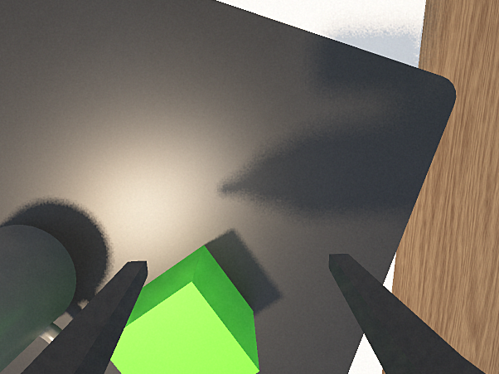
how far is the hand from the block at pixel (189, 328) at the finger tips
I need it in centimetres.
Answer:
6 centimetres, roughly.
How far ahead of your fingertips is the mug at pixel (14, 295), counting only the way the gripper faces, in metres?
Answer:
0.03 metres from the fingertips.
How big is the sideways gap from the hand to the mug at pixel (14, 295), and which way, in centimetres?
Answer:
About 11 centimetres left, I think.
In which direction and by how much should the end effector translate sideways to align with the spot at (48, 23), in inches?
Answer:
It's 5 inches left.
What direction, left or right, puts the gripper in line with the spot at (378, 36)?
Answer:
Right.
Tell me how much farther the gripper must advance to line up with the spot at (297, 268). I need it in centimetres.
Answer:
Approximately 8 centimetres.
